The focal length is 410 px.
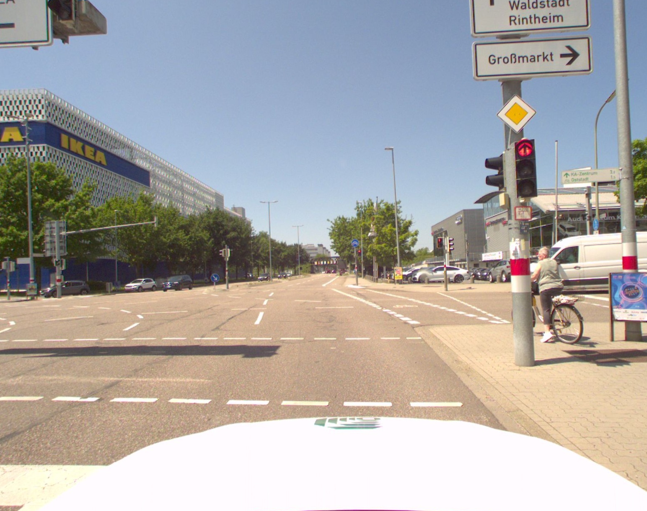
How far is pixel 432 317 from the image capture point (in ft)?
36.8

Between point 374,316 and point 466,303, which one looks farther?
point 466,303

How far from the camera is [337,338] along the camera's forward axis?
27.7 ft

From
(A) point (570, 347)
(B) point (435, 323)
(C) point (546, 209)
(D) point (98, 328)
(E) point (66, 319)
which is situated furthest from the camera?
(C) point (546, 209)

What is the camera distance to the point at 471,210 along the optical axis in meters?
73.9

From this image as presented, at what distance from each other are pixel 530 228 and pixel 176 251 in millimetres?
50434

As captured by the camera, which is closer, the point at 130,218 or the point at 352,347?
the point at 352,347

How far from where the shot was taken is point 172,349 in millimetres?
7735

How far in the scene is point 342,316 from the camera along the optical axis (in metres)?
12.1

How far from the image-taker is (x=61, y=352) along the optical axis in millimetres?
7845

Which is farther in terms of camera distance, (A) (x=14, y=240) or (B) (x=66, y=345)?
(A) (x=14, y=240)

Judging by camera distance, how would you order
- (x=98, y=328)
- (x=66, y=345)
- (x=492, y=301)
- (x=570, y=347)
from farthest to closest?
(x=492, y=301)
(x=98, y=328)
(x=66, y=345)
(x=570, y=347)

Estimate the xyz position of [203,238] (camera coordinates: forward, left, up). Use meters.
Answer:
(68.58, 19.70, 2.72)

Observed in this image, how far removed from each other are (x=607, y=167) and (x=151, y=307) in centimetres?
1634

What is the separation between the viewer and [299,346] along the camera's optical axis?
7.67 meters

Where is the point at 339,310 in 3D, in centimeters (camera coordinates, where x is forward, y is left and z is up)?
(1393, -58, -186)

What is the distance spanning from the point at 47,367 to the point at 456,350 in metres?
6.62

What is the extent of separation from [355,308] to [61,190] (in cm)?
4741

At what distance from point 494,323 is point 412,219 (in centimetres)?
2368

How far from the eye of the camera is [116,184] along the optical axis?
79630 millimetres

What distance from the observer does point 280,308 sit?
14812mm

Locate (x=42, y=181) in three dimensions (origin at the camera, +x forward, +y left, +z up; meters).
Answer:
(47.30, 31.26, 8.19)

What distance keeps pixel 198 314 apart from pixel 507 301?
1117cm
